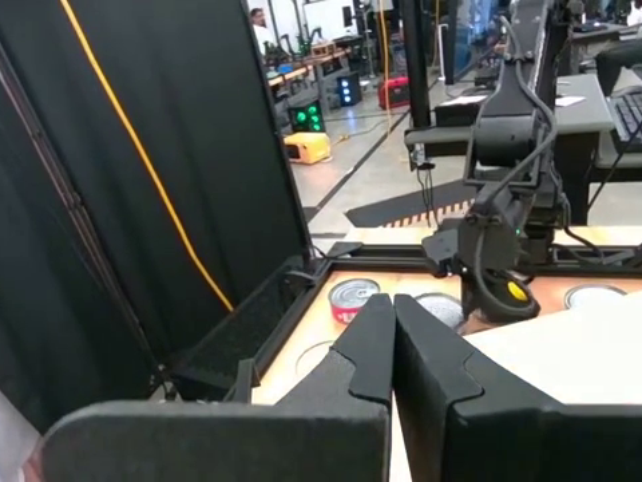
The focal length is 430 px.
I'd like the distance from the camera to point x=423, y=328. Use a full sentence.
The camera is separated from point x=423, y=328 by 0.08m.
Can you see whether point x=504, y=71 or point x=468, y=55 is farther from the camera? Use a full sentence.
Between point x=504, y=71 and point x=468, y=55, the greater distance from the camera belongs to point x=468, y=55.
Find which of point x=412, y=210 and point x=119, y=316 lies farther from the camera. Use a full sentence.
Of point x=412, y=210 and point x=119, y=316, the one with the larger depth is point x=412, y=210.
Taking depth into account, what's the distance between point x=157, y=158 and point x=504, y=71? Use a full sentence.
The segment joining point x=157, y=158 and point x=504, y=71 has a length of 1.54m.
